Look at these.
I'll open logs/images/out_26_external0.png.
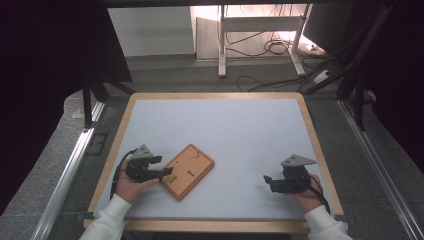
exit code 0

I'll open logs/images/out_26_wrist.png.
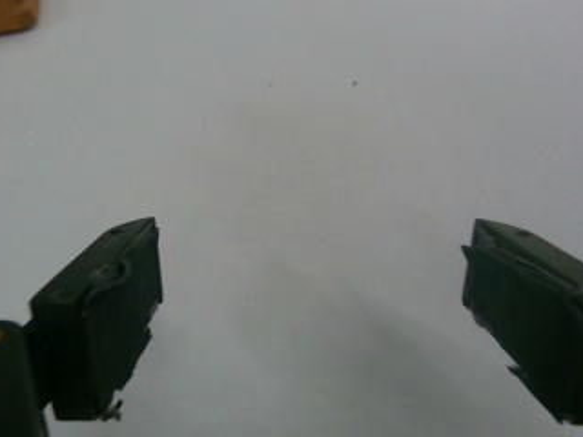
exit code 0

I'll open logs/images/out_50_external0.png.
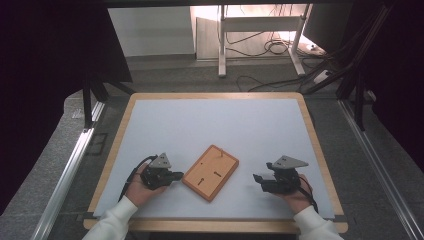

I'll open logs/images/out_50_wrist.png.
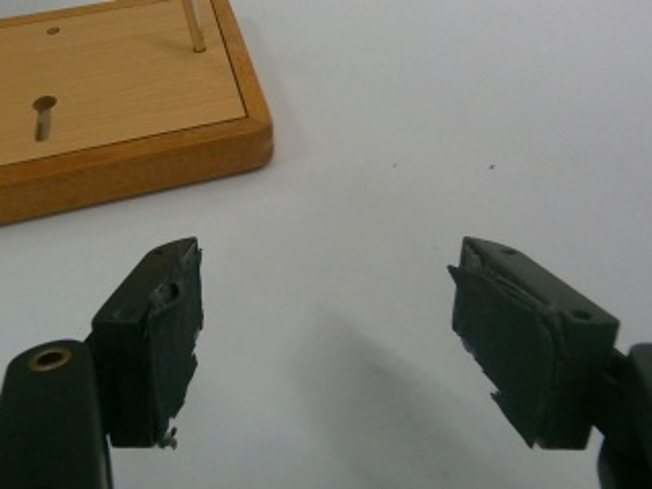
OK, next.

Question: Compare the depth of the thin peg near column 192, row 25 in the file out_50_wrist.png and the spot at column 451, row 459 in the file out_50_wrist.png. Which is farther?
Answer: the thin peg near column 192, row 25 in the file out_50_wrist.png

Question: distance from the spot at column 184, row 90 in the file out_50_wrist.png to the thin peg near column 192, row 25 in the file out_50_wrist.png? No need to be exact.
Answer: 4 cm

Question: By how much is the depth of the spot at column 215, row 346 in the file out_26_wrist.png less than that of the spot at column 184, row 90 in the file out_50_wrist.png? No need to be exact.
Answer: 5 cm

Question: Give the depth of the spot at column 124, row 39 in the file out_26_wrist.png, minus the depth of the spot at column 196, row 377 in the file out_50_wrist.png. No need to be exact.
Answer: 7 cm

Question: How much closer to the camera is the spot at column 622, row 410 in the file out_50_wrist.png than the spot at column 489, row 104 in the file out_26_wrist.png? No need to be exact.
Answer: 12 cm

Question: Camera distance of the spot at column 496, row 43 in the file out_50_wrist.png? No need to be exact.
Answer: 24 cm

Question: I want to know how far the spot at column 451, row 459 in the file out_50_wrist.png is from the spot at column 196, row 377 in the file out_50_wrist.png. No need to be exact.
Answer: 8 cm

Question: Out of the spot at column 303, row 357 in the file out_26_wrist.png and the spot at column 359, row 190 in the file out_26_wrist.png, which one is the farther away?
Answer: the spot at column 359, row 190 in the file out_26_wrist.png

